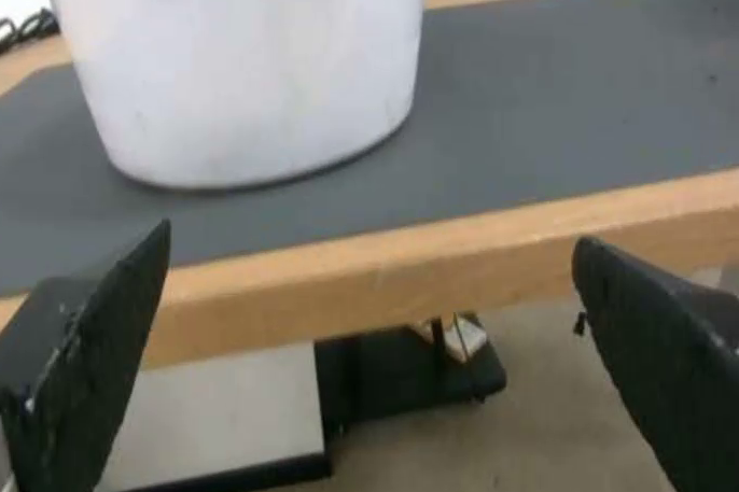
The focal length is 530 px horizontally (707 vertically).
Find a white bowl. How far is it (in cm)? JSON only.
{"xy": [245, 45], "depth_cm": 24.0}
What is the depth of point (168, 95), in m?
0.248
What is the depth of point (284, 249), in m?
0.232
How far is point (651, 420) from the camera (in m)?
0.097
